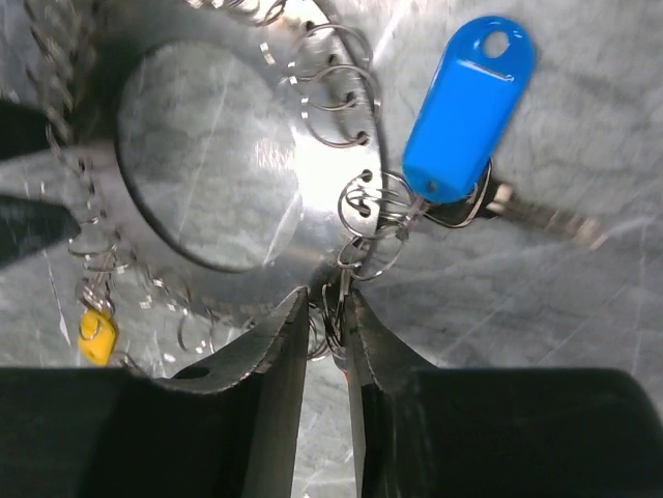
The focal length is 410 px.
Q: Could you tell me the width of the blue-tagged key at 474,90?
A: Approx. 2.1 cm.
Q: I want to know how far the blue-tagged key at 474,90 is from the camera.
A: Approx. 10.2 cm.
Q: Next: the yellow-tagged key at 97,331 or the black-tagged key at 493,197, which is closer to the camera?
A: The black-tagged key.
